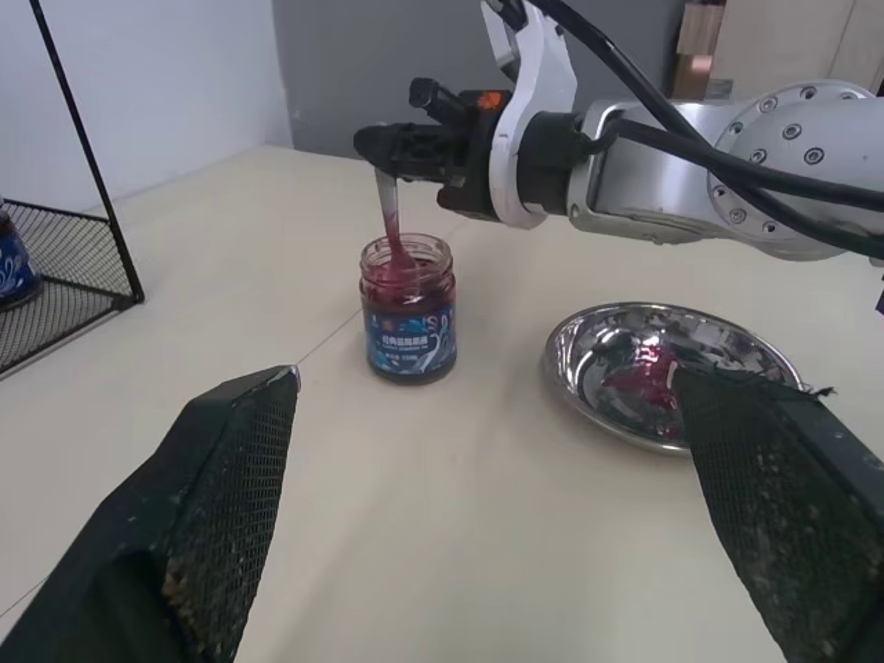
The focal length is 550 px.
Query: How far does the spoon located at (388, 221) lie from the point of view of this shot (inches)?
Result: Around 13.1 inches
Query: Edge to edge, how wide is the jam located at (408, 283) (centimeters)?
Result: Around 5.3 centimeters
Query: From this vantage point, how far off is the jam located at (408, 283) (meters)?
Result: Around 0.299 meters
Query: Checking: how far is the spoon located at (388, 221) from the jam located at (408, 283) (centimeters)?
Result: Around 5.5 centimeters
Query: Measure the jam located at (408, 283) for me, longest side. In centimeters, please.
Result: Around 8.9 centimeters
